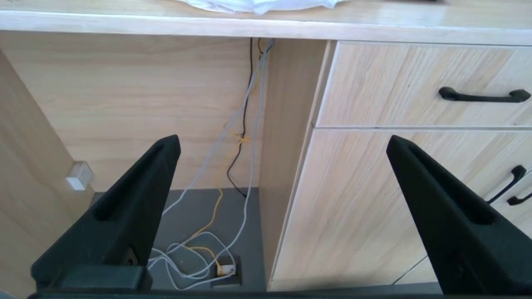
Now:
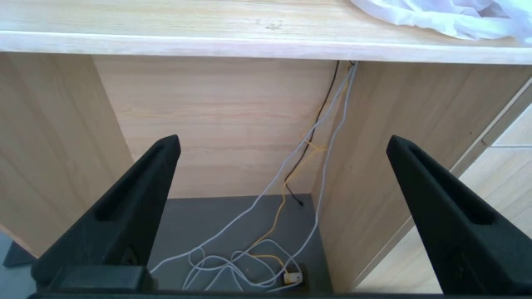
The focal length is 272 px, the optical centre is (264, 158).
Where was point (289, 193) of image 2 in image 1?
[232, 186]
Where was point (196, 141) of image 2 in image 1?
[128, 133]
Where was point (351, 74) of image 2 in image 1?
[262, 62]
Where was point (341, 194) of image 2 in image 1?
[266, 186]
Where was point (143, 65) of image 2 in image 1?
[55, 56]
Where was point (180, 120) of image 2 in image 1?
[107, 112]
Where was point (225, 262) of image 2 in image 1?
[160, 254]
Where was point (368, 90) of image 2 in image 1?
[272, 79]
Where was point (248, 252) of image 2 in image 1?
[184, 245]
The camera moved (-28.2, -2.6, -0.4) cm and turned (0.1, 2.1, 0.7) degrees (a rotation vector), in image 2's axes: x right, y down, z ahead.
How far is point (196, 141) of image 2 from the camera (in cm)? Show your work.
In image 1: (128, 133)
Lens distortion: small
Without the rotation = (128, 133) rotated by (-0.1, -2.1, -0.7) degrees = (115, 135)
Shift in x = 115 - 196 = -81 px
Pixels from centre = 115 - 264 = -149 px
Depth = (focal length * move right - pixels from centre * move ahead) / shift = (272 * (-28.2) - (-149) * (-0.4)) / (-81) = (-7670.4 - 59.6) / (-81) = -7730 / (-81) = 95.4 cm
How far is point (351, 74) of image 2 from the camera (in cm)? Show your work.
In image 1: (262, 62)
Lens distortion: small
Without the rotation = (262, 62) rotated by (-0.1, -2.1, -0.7) degrees = (251, 63)
Shift in x = 251 - 351 = -100 px
Pixels from centre = 251 - 264 = -13 px
Depth = (focal length * move right - pixels from centre * move ahead) / shift = (272 * (-28.2) - (-13) * (-0.4)) / (-100) = (-7670.4 - 5.2) / (-100) = -7675.6 / (-100) = 76.8 cm
